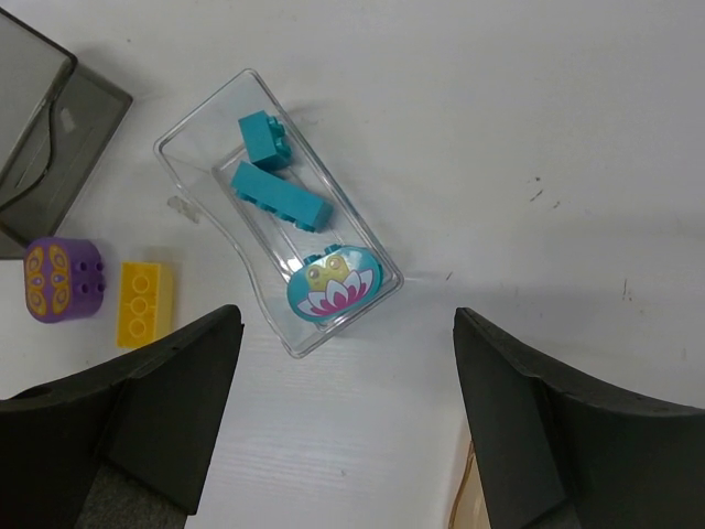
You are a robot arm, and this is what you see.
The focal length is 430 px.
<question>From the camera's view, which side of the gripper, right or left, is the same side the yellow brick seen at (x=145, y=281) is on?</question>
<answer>left</answer>
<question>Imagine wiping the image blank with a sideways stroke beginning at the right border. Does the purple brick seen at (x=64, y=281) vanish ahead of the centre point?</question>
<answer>no</answer>
